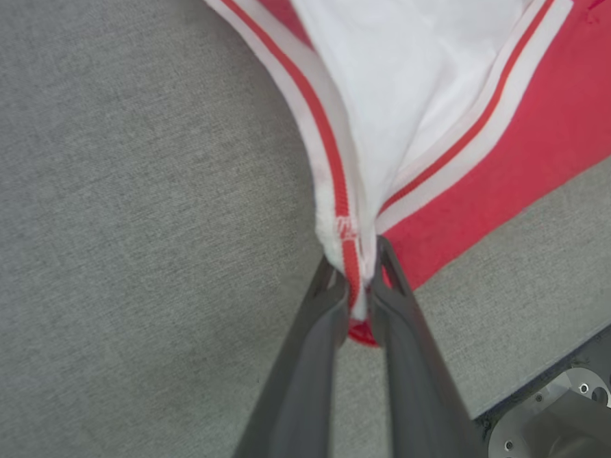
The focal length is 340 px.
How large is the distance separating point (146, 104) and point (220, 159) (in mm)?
38

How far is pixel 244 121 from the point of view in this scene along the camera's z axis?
0.497 ft

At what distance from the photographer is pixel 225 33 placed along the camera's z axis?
0.152m

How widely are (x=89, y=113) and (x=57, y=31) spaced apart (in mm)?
40

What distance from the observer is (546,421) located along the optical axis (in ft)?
1.157

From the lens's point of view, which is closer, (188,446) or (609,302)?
(188,446)

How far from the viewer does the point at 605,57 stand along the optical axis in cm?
15.4

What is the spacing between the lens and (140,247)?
14.9cm

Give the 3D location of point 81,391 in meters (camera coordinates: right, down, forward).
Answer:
(-0.093, 0.068, 0.148)

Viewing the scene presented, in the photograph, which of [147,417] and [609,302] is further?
[609,302]

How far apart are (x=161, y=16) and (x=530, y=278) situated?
0.723ft

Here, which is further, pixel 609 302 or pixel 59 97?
pixel 609 302

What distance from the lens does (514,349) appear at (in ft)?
0.554

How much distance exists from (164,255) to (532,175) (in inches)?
7.13

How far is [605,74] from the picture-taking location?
0.155 m

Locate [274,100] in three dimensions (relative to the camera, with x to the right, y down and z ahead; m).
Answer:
(-0.014, -0.058, 0.152)

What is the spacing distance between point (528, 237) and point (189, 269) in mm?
168

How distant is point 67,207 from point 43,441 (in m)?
0.099

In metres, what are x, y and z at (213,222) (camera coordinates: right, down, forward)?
(-0.039, -0.003, 0.151)

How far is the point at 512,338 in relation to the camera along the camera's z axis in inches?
6.61

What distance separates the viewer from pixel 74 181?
147mm
